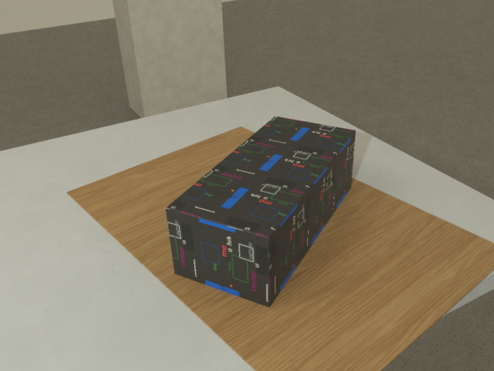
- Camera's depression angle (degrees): 31
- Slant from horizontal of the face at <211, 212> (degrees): 0
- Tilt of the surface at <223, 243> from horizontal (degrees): 90
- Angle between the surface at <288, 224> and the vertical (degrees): 0
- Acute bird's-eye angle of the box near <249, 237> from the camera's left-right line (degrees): 62
